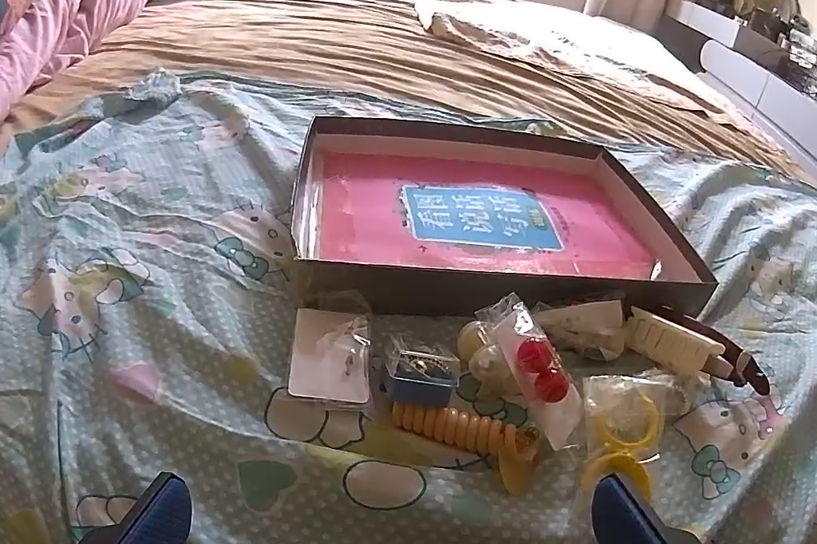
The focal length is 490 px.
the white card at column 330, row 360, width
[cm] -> 4 cm
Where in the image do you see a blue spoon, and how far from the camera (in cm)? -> Not in the image
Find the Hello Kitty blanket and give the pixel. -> column 111, row 317
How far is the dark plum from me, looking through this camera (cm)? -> No dark plum in this image
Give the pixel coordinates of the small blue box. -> column 422, row 380
